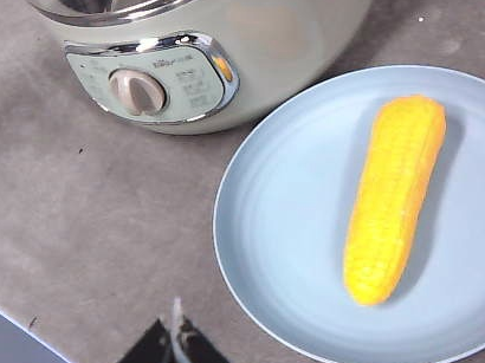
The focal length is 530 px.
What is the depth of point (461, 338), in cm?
28.1
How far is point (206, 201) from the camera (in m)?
0.400
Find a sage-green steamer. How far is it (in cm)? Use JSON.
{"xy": [259, 17], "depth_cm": 31.7}
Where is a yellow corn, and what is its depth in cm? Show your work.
Pixel: (395, 196)
Edge pixels: (365, 306), (417, 94)
Size in the image = √((417 - 365)² + (306 - 94)²) = 218 px
Physical size ≈ 13.2 cm
Distance = focal length · physical size / size in the image = 530 · 13.2 / 218 = 32.1 cm
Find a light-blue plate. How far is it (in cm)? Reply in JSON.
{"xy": [283, 182], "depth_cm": 37.4}
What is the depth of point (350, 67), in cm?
39.8
